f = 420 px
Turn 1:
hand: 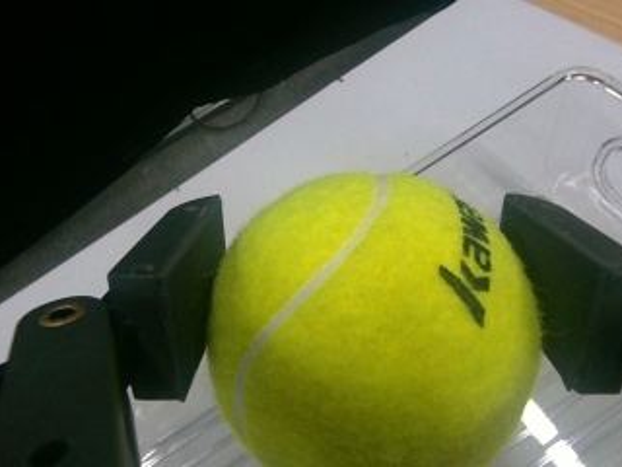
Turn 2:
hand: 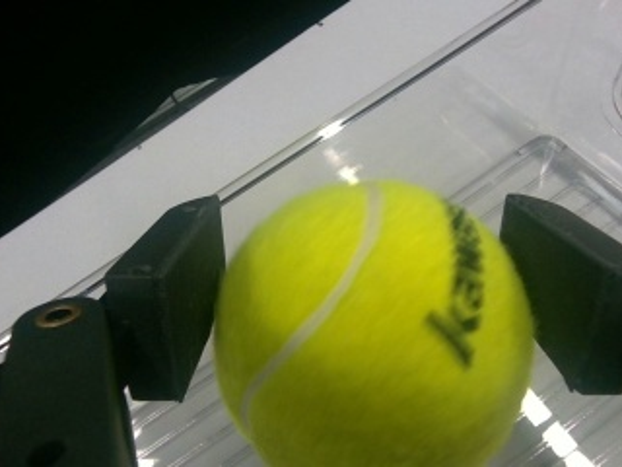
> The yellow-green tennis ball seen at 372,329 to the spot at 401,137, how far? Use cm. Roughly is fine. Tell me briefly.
It's about 15cm.
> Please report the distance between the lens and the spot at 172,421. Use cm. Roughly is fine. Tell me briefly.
Depth: 16cm.
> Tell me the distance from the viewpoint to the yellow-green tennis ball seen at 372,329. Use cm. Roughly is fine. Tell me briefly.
It's 6cm away.
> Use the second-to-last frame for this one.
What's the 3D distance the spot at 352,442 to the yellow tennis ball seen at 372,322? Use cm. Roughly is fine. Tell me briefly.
It comes to 2cm.
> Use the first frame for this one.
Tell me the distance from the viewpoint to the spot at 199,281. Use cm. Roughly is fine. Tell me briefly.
8cm or so.
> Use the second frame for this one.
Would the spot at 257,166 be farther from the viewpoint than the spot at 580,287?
yes
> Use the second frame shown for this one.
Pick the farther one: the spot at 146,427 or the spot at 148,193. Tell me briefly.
Probably the spot at 148,193.
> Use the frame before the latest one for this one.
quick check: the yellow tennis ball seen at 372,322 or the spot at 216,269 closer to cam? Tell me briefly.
The yellow tennis ball seen at 372,322 is in front.
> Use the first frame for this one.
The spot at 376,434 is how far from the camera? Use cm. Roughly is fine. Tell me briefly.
I'd say 6cm.
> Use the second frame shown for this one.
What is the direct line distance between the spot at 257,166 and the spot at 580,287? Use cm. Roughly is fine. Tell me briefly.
The distance is about 16cm.
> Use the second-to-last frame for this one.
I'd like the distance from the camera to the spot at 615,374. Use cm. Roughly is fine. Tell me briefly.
Approximately 7cm.
